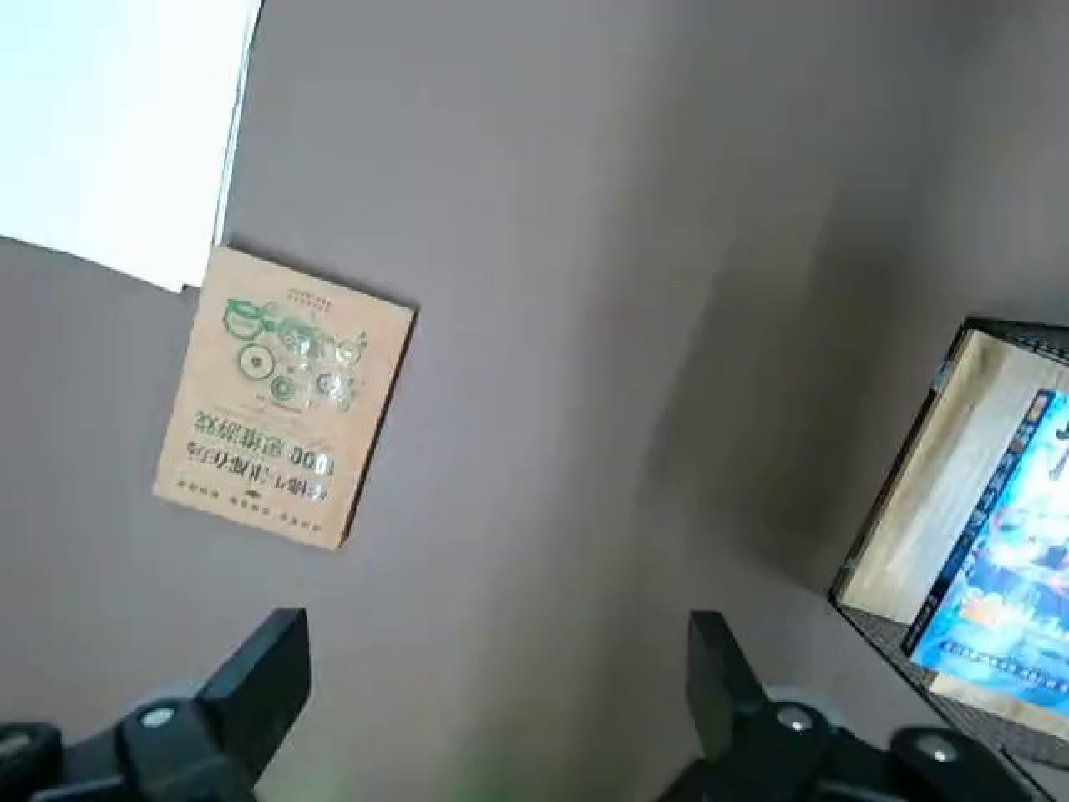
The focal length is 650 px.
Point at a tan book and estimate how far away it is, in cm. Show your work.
Pixel: (294, 355)
Endpoints: (239, 522), (315, 278)
Size in the image = sqrt((315 - 239)^2 + (522 - 278)^2) = 256 px
Actual size ≈ 23.2 cm
Distance from the camera = focal length * actual size / size in the image = 650 * 23.2 / 256 = 58.9 cm
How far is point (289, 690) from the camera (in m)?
0.131
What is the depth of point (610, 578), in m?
0.625
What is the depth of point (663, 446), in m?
0.598
